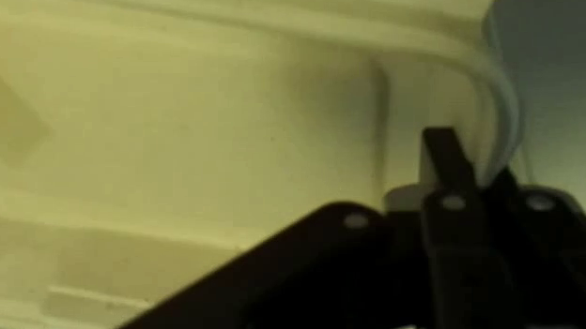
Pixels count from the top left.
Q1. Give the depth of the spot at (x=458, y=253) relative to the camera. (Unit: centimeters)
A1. It's 10.4 cm away.

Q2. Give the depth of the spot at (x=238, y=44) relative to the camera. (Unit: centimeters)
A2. It's 19.2 cm away.

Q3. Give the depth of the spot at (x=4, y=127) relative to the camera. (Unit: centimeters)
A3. It's 22.4 cm away.

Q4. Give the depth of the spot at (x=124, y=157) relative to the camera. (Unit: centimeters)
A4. It's 22.4 cm away.

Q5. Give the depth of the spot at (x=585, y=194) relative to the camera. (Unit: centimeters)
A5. It's 22.7 cm away.

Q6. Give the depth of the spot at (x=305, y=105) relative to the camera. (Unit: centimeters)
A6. It's 20.1 cm away.

